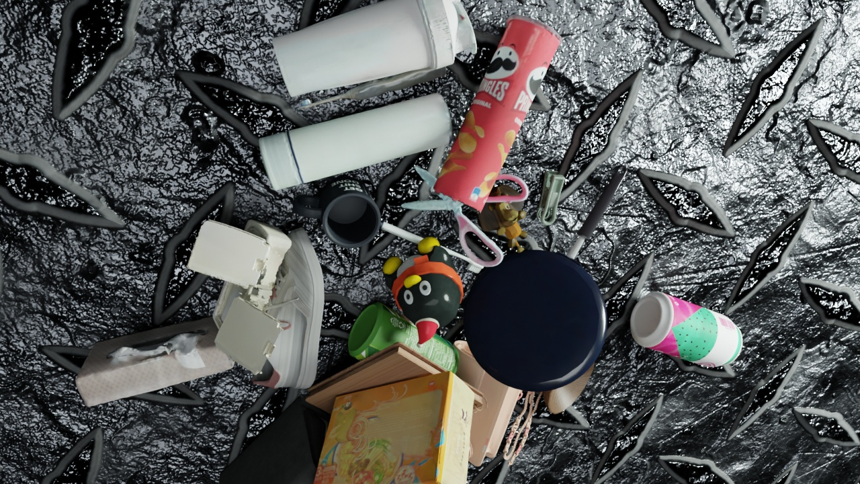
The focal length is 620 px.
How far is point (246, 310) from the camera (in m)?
0.654
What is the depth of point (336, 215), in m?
0.740
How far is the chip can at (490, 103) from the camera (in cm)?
76.0
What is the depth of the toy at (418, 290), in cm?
82.8
